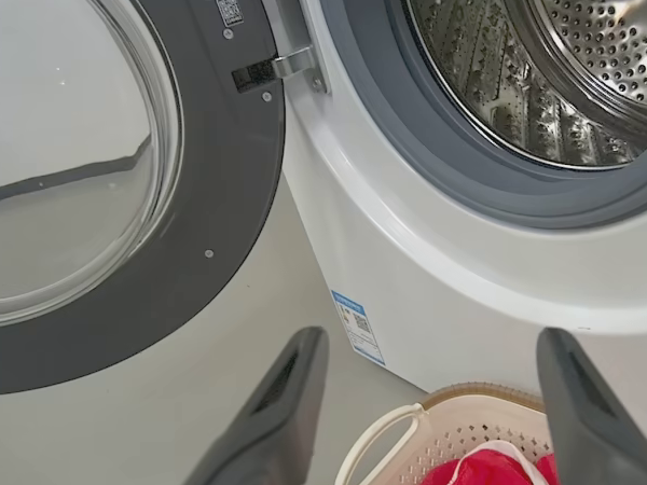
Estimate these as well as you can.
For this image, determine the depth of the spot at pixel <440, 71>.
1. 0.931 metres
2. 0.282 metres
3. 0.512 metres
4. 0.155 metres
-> 3
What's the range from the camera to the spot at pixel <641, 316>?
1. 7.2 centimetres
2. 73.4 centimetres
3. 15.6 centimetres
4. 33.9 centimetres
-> 4
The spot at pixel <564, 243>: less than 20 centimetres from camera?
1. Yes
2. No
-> 2
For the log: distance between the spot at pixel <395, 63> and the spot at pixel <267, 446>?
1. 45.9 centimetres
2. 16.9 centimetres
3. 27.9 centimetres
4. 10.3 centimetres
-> 1
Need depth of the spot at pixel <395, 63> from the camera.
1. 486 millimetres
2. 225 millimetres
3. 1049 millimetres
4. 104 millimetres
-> 1
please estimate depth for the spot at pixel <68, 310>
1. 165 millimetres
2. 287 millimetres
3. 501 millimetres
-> 3
